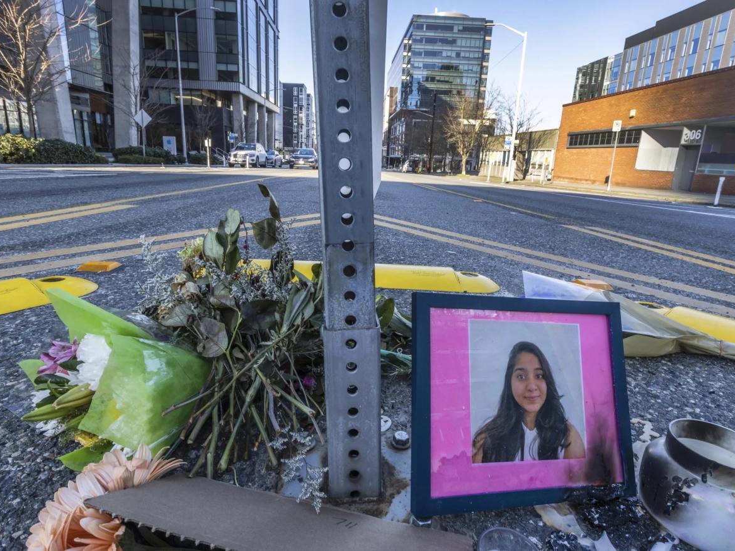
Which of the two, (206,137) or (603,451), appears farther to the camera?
(206,137)

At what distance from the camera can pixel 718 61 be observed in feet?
154

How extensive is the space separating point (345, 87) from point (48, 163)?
20.5 m

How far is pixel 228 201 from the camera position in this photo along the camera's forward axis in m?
6.88

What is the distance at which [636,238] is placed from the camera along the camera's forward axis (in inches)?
208

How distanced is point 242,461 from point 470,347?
2.22 ft

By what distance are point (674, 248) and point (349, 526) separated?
17.8 ft

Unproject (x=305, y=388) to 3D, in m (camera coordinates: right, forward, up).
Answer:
(-0.20, 1.31, -0.37)

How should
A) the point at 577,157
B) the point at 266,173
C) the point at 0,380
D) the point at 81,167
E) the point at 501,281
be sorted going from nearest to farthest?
the point at 0,380
the point at 501,281
the point at 81,167
the point at 266,173
the point at 577,157

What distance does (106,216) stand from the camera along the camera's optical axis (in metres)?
4.92

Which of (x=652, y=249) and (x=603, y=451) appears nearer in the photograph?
(x=603, y=451)

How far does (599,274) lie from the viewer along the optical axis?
3.29 meters

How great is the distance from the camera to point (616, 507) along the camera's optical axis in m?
0.97

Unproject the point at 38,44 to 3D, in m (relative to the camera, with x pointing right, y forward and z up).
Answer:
(-14.84, 18.43, 10.43)

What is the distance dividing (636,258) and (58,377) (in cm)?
459

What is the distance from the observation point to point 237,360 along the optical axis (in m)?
1.25

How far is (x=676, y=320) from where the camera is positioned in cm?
201

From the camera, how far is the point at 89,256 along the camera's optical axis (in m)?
3.13

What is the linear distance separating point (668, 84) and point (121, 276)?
94.0ft

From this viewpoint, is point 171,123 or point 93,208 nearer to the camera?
point 93,208

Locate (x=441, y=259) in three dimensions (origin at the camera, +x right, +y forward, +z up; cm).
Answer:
(66, 355, 15)

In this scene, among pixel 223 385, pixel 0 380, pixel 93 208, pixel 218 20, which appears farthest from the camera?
pixel 218 20

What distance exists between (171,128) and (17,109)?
21365 mm
